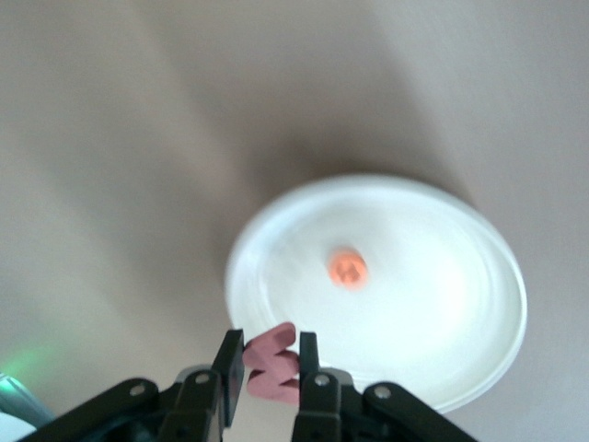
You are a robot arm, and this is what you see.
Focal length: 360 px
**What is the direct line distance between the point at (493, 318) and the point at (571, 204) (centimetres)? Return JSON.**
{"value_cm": 8.6}

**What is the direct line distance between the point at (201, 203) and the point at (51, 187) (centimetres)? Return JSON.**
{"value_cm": 12.7}

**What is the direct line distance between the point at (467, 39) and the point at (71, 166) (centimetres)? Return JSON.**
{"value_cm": 28.0}

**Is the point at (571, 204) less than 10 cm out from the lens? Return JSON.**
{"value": false}

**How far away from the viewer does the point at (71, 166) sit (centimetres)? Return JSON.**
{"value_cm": 26.9}

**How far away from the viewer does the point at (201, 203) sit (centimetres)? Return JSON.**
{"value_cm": 26.0}

